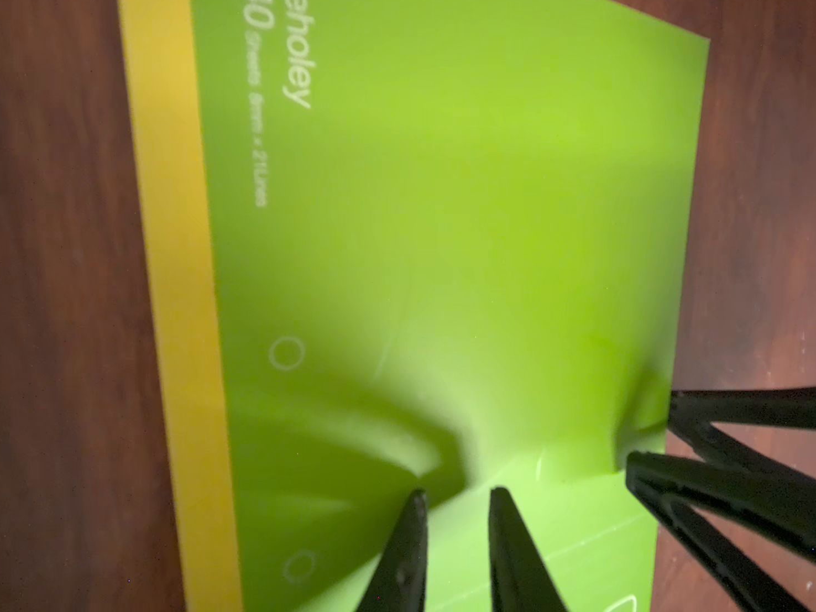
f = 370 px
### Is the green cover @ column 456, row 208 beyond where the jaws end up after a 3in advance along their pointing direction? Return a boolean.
False

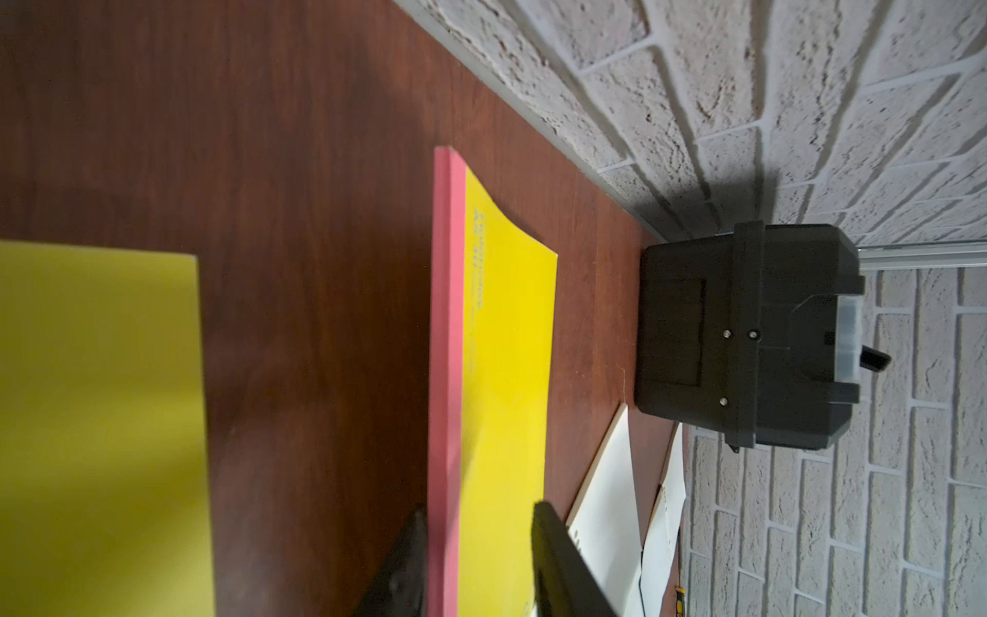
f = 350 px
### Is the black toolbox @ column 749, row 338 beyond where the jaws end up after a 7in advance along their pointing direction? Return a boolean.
True

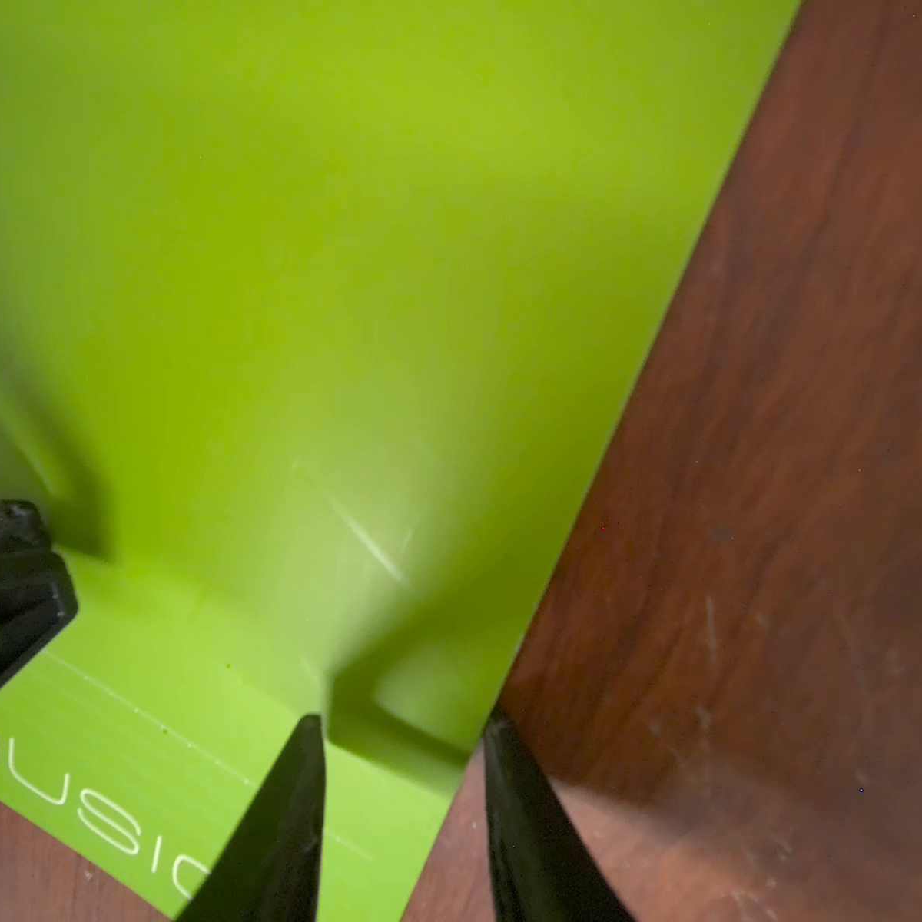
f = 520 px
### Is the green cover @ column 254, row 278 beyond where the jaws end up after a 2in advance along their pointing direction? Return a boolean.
False

